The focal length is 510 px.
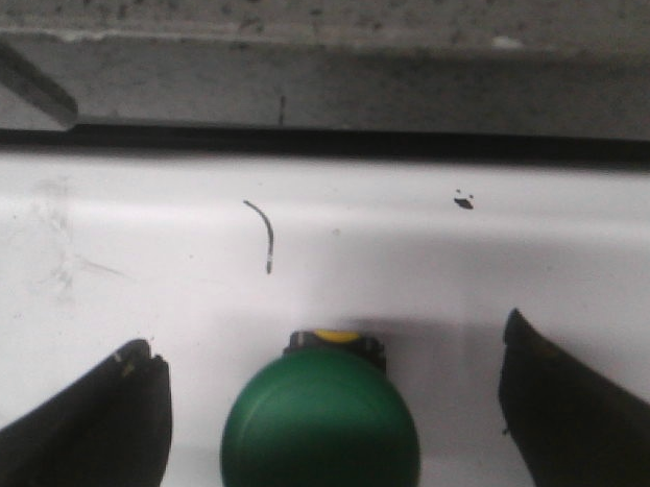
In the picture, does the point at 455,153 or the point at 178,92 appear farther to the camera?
the point at 455,153

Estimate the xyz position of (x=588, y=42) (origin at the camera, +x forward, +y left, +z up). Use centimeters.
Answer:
(9.8, -5.0, 3.8)

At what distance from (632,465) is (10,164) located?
21.3 centimetres

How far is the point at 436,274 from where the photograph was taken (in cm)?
18.5

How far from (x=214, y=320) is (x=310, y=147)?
0.239 feet

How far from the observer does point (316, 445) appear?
0.101 meters

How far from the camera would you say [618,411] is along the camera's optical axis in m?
0.079

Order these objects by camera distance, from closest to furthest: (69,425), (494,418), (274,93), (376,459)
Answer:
(69,425) < (376,459) < (274,93) < (494,418)

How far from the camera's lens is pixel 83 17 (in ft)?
0.330

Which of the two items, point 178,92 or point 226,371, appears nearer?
point 178,92

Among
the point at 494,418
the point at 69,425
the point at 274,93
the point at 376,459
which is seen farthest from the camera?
the point at 494,418

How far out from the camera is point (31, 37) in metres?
0.101

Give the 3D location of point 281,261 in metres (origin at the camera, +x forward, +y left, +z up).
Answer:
(0.187, 0.016, -0.006)

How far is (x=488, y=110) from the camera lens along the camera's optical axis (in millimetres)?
129

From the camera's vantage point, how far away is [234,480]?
3.95 inches

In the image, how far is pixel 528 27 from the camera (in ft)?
0.322

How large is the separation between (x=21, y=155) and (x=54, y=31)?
115mm

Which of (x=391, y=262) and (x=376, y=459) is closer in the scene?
(x=376, y=459)

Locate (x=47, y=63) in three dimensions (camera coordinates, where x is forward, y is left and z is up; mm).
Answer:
(109, 59, 39)

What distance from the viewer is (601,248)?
0.603 ft

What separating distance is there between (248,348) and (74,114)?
0.310 ft

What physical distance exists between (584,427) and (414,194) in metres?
0.116

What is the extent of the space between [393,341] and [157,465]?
9.4cm
